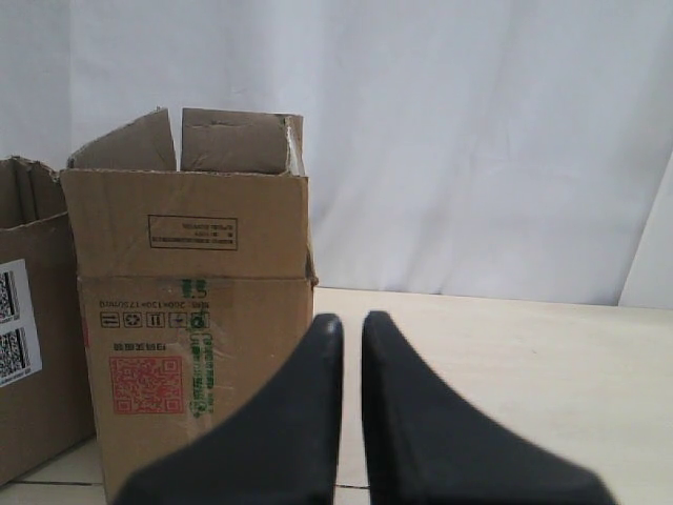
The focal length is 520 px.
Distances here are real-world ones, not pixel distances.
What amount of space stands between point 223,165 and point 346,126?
17.9cm

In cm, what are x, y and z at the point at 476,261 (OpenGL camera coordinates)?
(18.7, -3.9, -68.5)

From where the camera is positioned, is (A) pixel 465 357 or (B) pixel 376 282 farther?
(B) pixel 376 282

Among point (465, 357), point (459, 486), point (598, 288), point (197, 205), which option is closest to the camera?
point (459, 486)

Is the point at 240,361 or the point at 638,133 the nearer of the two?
the point at 240,361

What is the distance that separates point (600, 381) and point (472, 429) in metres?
0.522

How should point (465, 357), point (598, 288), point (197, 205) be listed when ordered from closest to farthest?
point (197, 205) → point (465, 357) → point (598, 288)

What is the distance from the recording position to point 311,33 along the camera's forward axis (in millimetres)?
603

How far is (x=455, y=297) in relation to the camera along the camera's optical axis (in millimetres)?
699

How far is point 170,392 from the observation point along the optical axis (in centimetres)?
36.8

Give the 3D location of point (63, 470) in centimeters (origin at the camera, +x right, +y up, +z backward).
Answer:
(-21.6, -19.0, -41.7)

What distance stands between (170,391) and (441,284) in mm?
423

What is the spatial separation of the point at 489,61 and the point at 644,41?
16.8 centimetres

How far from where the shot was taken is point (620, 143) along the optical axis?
621 millimetres

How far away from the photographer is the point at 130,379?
1.192 ft

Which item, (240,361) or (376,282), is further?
(376,282)

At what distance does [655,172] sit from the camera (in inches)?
24.81

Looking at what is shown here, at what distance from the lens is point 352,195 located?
0.664 metres

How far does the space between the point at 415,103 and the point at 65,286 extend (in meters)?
0.421

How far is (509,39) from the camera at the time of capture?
1.932 feet

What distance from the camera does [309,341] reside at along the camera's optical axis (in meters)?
0.099

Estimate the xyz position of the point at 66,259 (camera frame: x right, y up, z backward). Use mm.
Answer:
(-204, -21, -397)

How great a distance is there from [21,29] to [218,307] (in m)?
0.494
